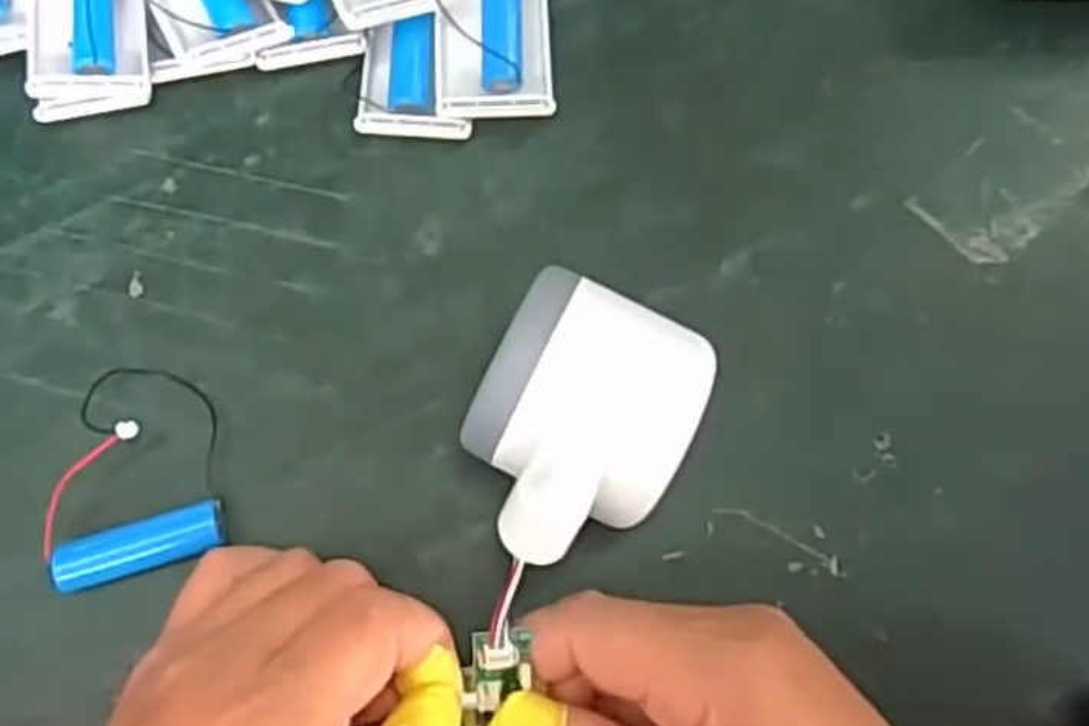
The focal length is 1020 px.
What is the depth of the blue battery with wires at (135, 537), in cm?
30.9
